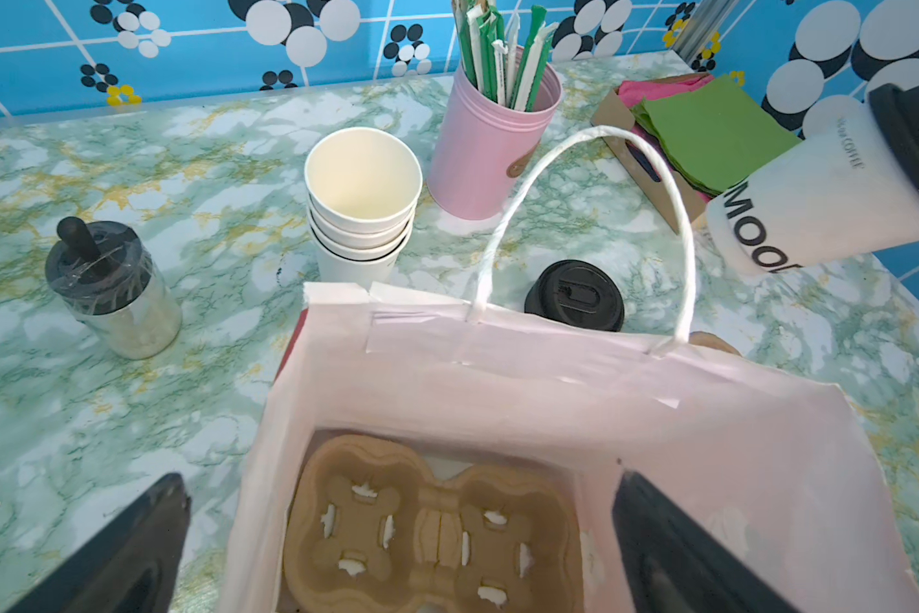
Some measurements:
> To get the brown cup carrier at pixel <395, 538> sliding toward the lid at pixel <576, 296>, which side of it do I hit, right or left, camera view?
left
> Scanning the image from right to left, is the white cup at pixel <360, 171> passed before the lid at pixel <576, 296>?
no
